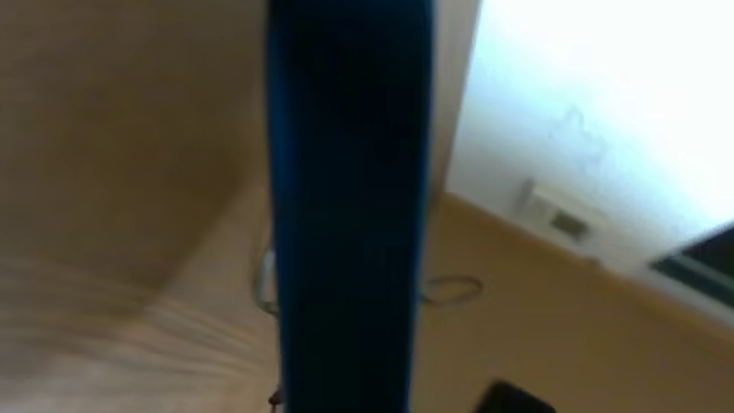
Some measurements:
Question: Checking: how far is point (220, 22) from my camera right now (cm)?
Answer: 19.7 centimeters

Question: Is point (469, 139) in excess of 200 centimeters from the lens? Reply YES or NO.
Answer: NO

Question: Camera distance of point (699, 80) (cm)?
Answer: 49.9 centimeters

